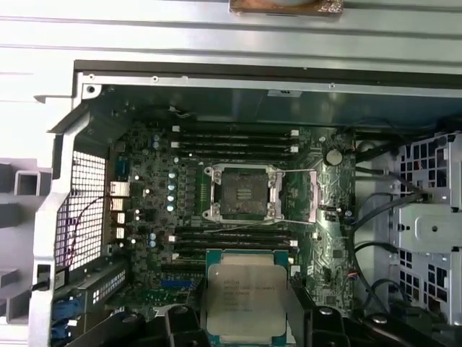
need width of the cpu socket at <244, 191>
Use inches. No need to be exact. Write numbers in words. Three inches.
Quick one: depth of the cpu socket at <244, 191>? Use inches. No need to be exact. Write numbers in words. Fourteen inches.
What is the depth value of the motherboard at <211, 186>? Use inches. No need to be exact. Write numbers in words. Fourteen inches.
